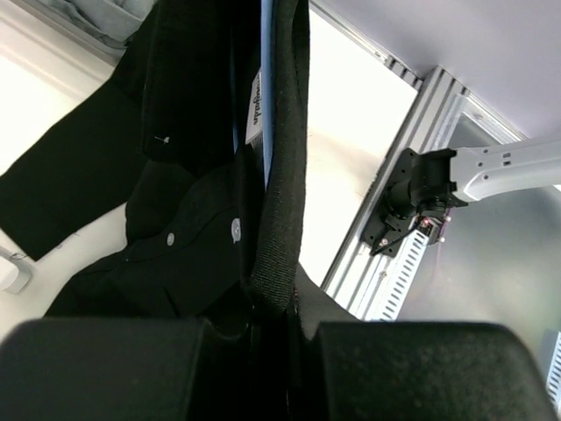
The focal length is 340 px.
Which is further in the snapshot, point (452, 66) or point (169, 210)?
point (452, 66)

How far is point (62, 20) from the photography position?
0.411m

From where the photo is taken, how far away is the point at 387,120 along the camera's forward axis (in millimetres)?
627

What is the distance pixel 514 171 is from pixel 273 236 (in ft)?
1.353

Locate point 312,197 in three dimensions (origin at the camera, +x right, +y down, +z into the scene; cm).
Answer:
(4.9, -2.6, 55.4)

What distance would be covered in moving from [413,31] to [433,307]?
51.5 cm

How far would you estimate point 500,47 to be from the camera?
0.595 meters

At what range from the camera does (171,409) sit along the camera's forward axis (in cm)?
2.9

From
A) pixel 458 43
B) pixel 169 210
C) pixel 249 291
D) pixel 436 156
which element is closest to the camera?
pixel 249 291

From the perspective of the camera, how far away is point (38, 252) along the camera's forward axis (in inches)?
16.82

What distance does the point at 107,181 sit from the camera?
0.464m

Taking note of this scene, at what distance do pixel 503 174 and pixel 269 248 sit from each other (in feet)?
1.360

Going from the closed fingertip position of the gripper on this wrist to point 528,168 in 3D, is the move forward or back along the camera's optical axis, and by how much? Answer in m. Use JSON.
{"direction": "forward", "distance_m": 0.234}

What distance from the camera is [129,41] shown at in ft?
1.432

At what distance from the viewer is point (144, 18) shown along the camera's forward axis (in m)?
0.404

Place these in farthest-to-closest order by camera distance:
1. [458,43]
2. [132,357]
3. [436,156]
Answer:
[458,43]
[436,156]
[132,357]

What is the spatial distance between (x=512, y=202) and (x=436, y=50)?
338mm

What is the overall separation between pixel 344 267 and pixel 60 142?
449mm

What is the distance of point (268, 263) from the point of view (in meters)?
0.088

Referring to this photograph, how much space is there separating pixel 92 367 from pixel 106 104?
531 millimetres

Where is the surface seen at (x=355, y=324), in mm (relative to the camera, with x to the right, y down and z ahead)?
(7, 11, 34)

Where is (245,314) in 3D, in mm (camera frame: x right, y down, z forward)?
(-8, 23, 78)

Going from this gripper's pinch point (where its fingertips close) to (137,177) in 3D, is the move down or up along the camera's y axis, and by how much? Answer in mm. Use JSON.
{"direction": "up", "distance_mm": 69}

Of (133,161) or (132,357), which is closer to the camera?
(132,357)

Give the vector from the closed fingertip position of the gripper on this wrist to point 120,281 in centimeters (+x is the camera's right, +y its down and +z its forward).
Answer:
(-16.8, 5.2, 20.8)

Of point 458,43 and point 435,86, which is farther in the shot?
point 435,86

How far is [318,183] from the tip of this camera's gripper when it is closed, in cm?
42.3
